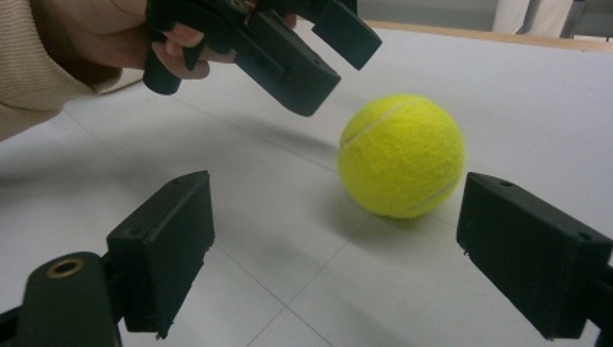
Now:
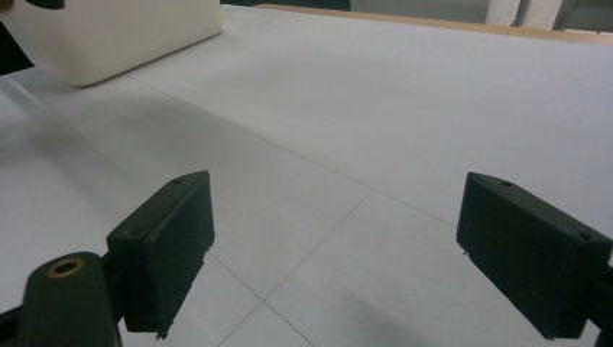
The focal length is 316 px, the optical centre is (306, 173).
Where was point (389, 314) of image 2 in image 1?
[410, 320]
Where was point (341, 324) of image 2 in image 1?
[363, 329]
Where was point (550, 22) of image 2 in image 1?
[558, 29]
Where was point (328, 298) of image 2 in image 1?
[349, 304]
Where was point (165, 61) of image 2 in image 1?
hidden
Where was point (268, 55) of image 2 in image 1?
hidden
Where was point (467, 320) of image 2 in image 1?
[487, 327]
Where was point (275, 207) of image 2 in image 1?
[293, 213]
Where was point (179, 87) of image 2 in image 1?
[195, 94]
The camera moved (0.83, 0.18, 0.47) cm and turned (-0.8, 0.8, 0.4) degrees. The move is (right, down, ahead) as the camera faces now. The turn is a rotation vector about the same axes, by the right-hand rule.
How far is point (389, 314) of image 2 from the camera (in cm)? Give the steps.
Same point in image 1: (410, 320)
Lens distortion: small
Corrected for the turn = (410, 320) rotated by (0.8, -0.8, -0.4) degrees = (405, 313)
Parallax in x = 405 - 389 = 16 px
Pixels from centre = 405 - 306 = 99 px
Depth = (focal length * move right - pixels from centre * move ahead) / parallax = (316 * 0.83 - 99 * 0.47) / 16 = (262.28 - 46.53) / 16 = 215.75 / 16 = 13.5 cm
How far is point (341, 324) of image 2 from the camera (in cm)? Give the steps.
Same point in image 1: (363, 329)
Lens distortion: small
Corrected for the turn = (363, 329) rotated by (0.8, -0.8, -0.4) degrees = (359, 323)
Parallax in x = 359 - 341 = 18 px
Pixels from centre = 359 - 306 = 53 px
Depth = (focal length * move right - pixels from centre * move ahead) / parallax = (316 * 0.83 - 53 * 0.47) / 18 = (262.28 - 24.91) / 18 = 237.37 / 18 = 13.2 cm
